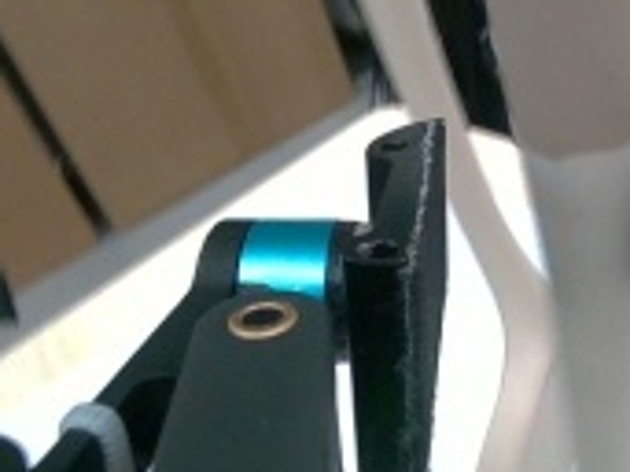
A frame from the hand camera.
Q1. Camera distance of the spot at pixel (237,186) in m? Just the number.
A1. 2.23

Q2. Estimate the true distance between the spot at pixel (473,451) and the spot at pixel (31,186). Measure in m. Just the number.
A2. 1.78

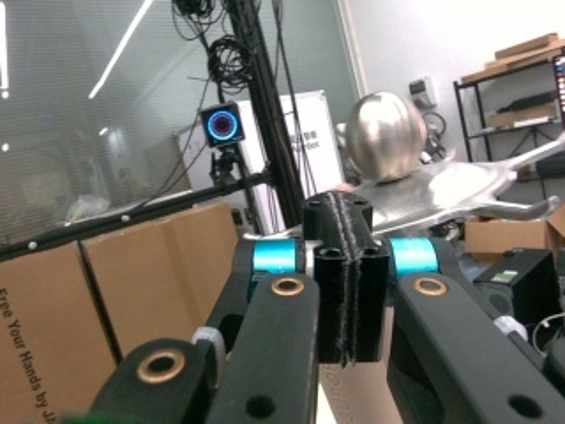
Q3. Camera distance of the spot at pixel (108,147) in m? Just the number.
A3. 2.69

Q4. Estimate the true distance between the spot at pixel (120,66) and the spot at pixel (57,195). Measure in m. Just the number.
A4. 1.00

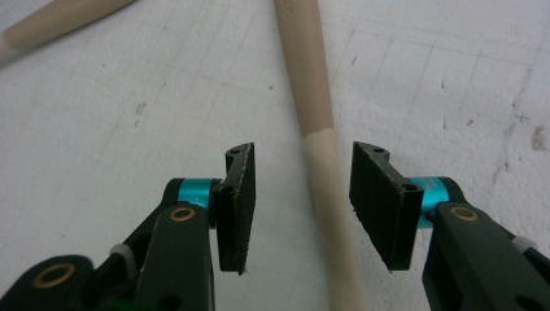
Q5. Camera distance of the spot at pixel (391,250) in m? Just the number.
A5. 0.08

Q6. Estimate the true distance between the spot at pixel (391,250) and the spot at pixel (341,104). Measure in m. Just the number.
A6. 0.08

